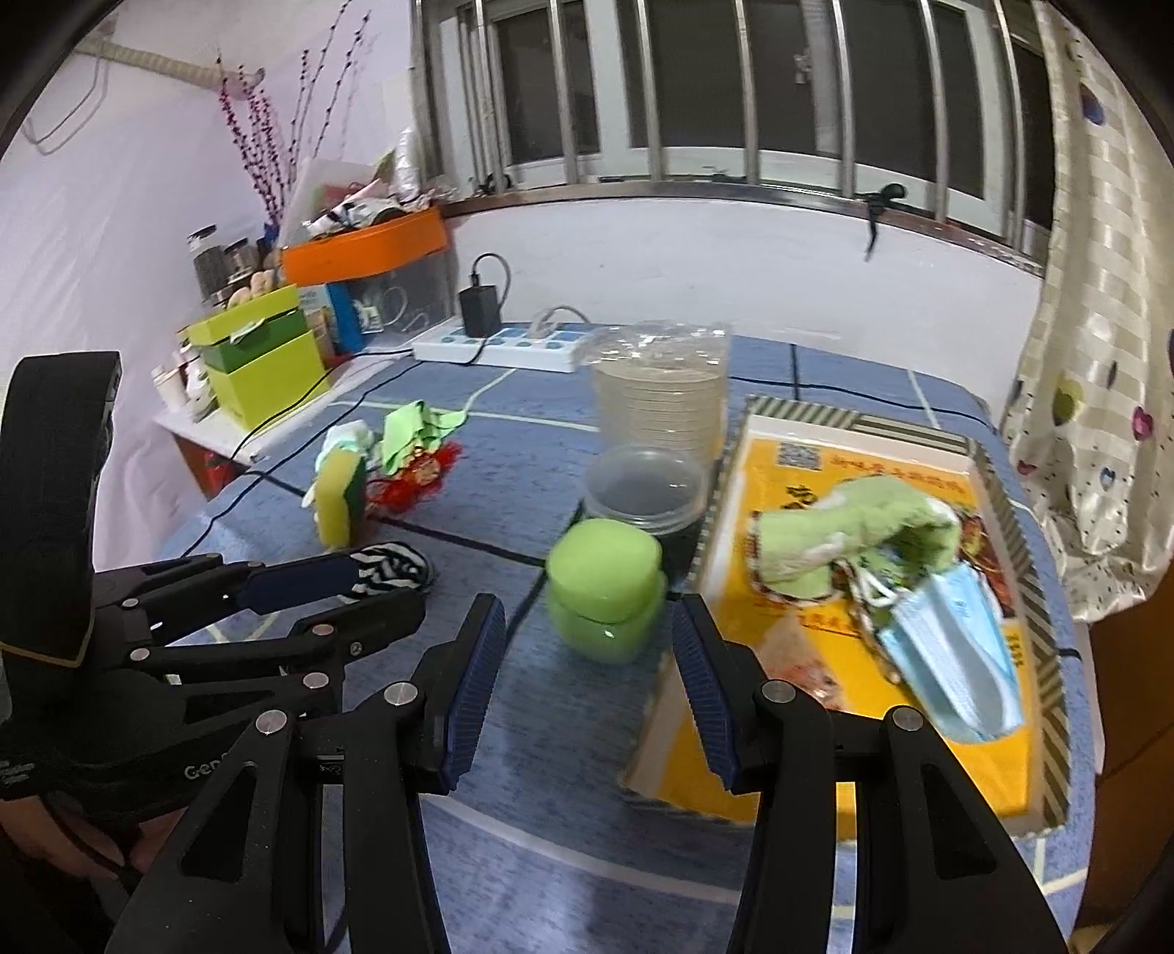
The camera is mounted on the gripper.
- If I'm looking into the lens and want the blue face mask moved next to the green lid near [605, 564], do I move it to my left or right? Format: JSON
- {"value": "right"}
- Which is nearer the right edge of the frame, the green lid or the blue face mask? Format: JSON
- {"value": "the blue face mask"}
